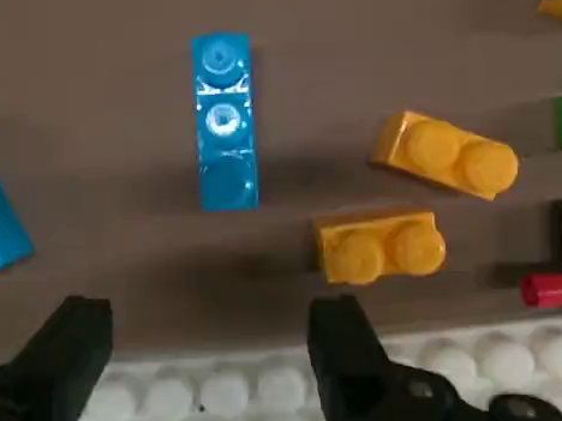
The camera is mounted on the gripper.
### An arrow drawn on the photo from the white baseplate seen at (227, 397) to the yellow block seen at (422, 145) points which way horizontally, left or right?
Right.

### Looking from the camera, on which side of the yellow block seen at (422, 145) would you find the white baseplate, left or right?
Left.

